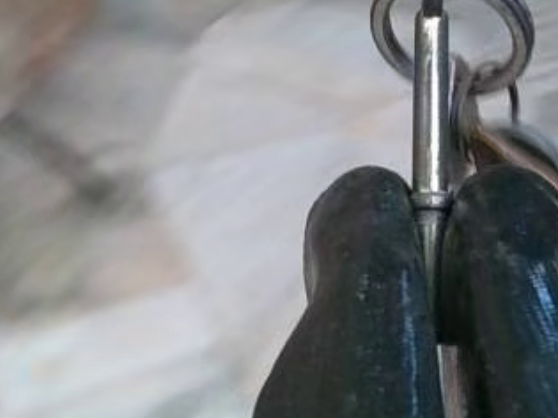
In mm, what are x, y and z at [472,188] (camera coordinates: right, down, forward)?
(25, -3, 91)

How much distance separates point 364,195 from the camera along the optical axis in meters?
0.09

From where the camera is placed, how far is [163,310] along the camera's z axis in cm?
106.6

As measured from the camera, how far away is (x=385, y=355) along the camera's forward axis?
6.1 centimetres

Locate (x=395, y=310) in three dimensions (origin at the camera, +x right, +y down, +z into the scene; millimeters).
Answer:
(11, 9, 66)

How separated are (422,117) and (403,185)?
15 millimetres

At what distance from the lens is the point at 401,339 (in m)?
0.06

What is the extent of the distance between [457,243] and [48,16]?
1052 millimetres

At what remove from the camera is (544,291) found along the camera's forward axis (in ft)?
0.22

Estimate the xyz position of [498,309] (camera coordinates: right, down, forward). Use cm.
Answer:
(2.1, 1.0, 6.7)

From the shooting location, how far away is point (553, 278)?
0.07 m

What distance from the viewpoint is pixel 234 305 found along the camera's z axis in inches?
41.40

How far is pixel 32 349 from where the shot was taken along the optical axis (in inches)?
41.96

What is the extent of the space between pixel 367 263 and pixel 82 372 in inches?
40.25

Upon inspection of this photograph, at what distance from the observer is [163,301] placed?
107.5cm
